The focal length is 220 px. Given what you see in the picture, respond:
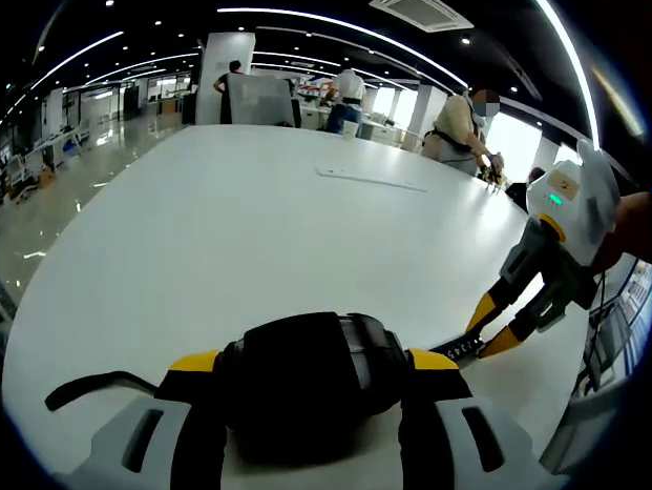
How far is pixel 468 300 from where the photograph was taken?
0.240 m

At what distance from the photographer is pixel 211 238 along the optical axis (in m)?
0.226

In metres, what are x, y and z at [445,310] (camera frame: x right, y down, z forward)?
(0.136, 0.073, 0.218)

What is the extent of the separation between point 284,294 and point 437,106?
601.4 cm

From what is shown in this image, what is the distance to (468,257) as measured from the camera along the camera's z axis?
332 mm

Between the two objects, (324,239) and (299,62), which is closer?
(324,239)

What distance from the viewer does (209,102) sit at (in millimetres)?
2483

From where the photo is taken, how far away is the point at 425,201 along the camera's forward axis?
0.499 m

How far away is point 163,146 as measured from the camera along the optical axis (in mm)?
481

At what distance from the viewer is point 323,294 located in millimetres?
202

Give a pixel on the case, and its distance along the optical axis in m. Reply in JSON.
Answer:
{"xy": [310, 378], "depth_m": 0.065}

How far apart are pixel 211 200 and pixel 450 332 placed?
1.150 ft

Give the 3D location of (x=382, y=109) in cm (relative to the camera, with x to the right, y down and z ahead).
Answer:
(161.0, -380.6, 528.0)

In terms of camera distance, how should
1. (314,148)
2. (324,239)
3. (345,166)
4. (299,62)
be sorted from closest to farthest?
(324,239)
(345,166)
(314,148)
(299,62)

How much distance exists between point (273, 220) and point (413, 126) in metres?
5.812

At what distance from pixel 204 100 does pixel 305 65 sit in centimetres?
380.4

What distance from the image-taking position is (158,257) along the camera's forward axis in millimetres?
183

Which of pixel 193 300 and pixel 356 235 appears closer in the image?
pixel 193 300
